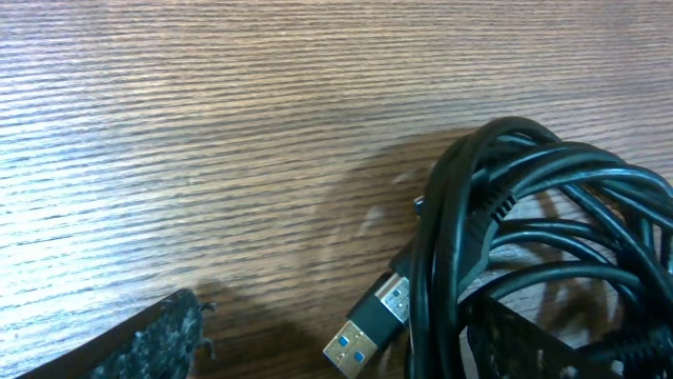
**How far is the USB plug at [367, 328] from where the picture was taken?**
102 millimetres

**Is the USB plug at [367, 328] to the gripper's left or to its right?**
right

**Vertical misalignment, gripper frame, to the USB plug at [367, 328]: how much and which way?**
down 10 millimetres

